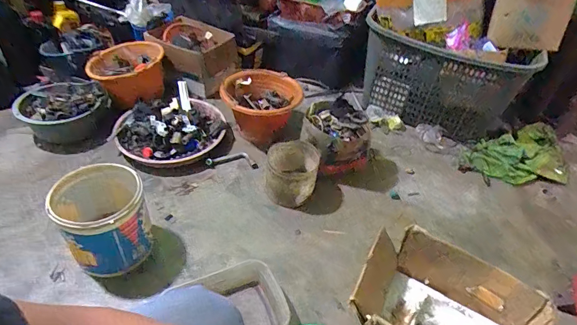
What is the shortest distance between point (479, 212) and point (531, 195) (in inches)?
8.12

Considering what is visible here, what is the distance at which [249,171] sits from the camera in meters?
1.131

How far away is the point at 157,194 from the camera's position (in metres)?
1.045

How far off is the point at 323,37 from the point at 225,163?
0.660 metres

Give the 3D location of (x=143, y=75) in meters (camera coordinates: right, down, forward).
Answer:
(-0.525, -0.312, 1.340)

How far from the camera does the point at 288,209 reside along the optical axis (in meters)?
1.034

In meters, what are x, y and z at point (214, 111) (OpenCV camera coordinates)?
(-0.250, -0.170, 1.251)

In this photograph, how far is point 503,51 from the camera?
115.2 centimetres

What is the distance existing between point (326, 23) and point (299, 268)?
0.916m

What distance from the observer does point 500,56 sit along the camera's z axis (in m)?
1.145

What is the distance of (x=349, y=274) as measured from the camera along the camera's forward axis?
896 millimetres

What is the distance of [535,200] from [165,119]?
1159mm

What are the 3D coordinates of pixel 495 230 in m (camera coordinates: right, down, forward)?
(0.577, 0.190, 1.034)

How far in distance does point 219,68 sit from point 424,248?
39.81 inches

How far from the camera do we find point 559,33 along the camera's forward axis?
1092 mm

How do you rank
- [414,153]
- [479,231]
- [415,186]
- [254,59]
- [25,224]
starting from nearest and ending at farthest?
[25,224] → [479,231] → [415,186] → [414,153] → [254,59]

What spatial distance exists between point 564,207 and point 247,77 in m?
1.054

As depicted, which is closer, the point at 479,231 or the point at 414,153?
the point at 479,231

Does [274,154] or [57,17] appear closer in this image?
[274,154]

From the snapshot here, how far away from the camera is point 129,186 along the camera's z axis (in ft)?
2.884

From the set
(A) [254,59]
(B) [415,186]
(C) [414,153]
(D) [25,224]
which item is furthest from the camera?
(A) [254,59]

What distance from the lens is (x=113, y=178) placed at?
0.865 m
